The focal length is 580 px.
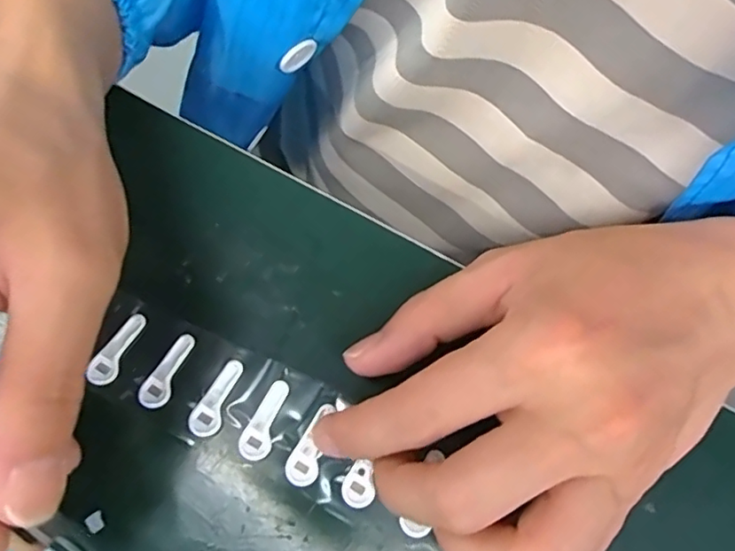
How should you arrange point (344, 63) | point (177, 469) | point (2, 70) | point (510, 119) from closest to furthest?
point (2, 70) < point (177, 469) < point (510, 119) < point (344, 63)

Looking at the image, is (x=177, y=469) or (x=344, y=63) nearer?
(x=177, y=469)

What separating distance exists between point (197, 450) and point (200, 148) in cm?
11.9

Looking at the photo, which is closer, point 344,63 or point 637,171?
point 637,171

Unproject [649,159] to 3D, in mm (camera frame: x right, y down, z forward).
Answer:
(103, -42, 211)

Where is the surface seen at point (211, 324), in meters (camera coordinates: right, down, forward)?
(-0.058, 0.018, 0.217)

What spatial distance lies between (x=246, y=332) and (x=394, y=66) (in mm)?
127

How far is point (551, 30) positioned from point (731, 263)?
3.86 inches

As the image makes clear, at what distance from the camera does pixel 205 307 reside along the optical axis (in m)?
0.22

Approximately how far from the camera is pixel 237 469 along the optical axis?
199 millimetres

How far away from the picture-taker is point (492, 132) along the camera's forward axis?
247 millimetres

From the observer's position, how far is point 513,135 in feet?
0.80

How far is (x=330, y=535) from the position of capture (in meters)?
0.19

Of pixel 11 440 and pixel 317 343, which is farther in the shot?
pixel 317 343

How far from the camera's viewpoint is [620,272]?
16.9 cm

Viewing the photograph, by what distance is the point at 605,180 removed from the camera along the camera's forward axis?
228 mm

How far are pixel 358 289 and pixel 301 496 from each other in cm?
7.6

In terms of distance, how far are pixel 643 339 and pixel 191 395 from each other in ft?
0.49

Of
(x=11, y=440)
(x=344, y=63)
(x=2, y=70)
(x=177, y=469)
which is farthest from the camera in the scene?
(x=344, y=63)

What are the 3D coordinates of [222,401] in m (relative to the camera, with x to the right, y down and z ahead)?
(-0.052, 0.045, 0.206)

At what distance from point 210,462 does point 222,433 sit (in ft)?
0.03

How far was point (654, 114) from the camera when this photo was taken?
0.660 ft

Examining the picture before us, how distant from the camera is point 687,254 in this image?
184mm
